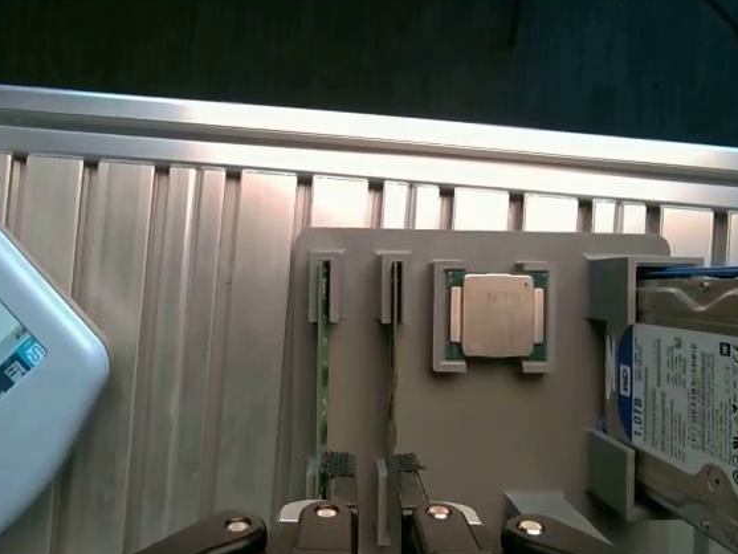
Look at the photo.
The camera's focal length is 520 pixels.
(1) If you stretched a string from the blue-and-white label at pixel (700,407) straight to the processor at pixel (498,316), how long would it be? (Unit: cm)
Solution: I'd say 9.5 cm.
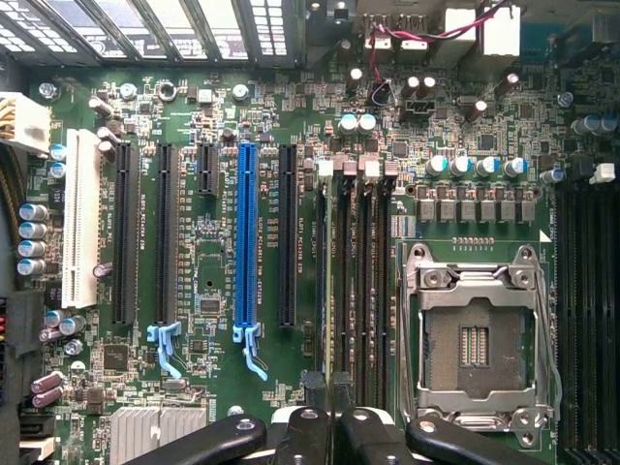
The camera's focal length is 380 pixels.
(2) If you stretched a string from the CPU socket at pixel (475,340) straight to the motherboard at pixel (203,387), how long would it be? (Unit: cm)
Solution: I'd say 14.0 cm.
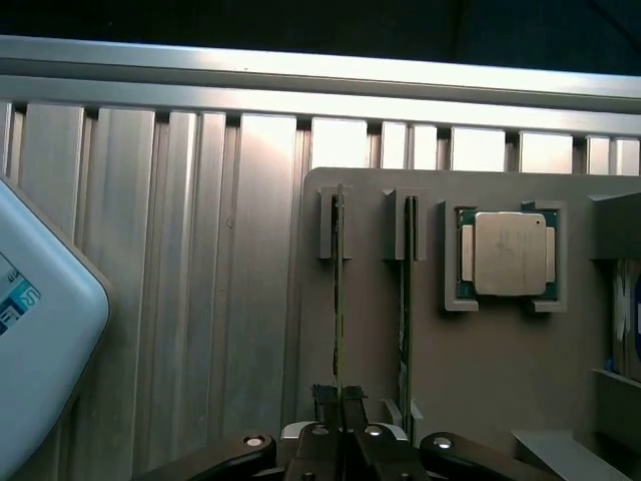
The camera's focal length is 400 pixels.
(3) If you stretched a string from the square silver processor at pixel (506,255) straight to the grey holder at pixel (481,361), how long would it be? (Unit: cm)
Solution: I'd say 6.0 cm.
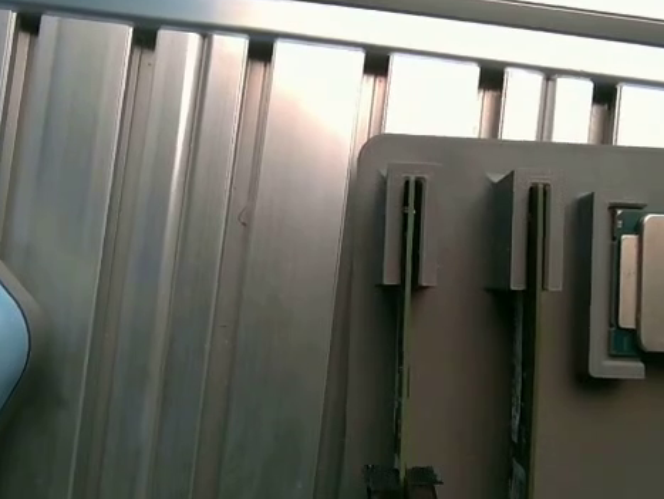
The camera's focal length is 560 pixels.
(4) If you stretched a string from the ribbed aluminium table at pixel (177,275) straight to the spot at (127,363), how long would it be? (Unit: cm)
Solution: I'd say 3.4 cm.
